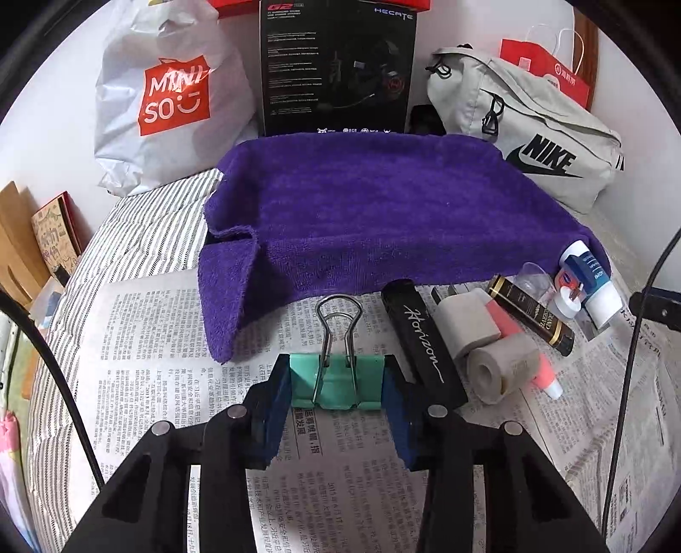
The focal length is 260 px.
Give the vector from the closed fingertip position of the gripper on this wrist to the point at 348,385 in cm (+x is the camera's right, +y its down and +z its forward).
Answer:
(0.6, 0.5, -2.0)

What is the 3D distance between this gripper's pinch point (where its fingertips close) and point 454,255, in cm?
9.4

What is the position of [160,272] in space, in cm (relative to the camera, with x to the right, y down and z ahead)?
(-13.6, -1.8, 17.0)

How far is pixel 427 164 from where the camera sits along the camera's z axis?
28.2 cm

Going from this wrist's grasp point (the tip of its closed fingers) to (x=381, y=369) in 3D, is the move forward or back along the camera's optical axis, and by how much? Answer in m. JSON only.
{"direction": "back", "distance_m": 0.019}

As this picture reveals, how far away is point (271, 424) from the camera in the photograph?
0.253 ft

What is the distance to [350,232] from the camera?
0.612 ft

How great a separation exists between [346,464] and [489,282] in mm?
152

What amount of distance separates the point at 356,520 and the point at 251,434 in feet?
0.197

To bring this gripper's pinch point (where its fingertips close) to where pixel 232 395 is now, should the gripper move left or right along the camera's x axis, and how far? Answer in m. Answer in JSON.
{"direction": "left", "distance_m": 0.051}

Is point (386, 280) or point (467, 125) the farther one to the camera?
point (467, 125)

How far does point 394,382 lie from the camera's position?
9.5cm

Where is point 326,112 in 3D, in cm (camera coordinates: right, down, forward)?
(-1.4, -25.4, 29.7)

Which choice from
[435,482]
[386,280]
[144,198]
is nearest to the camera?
[435,482]

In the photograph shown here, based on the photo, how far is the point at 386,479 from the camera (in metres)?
0.090

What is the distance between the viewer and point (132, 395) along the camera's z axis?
10.4 cm

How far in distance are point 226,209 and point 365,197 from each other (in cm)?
12.2

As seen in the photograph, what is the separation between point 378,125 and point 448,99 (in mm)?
129

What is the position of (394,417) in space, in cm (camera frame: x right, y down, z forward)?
(2.1, 4.5, 8.7)

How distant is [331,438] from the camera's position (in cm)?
10.3

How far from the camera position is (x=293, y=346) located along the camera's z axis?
0.439 ft

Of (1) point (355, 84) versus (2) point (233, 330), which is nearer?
(2) point (233, 330)

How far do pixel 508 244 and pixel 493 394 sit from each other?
102 mm

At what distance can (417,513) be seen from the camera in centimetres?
7.8

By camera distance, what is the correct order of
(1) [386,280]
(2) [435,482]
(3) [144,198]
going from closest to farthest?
1. (2) [435,482]
2. (1) [386,280]
3. (3) [144,198]

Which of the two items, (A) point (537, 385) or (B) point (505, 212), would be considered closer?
(A) point (537, 385)

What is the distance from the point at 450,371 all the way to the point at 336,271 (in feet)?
0.259
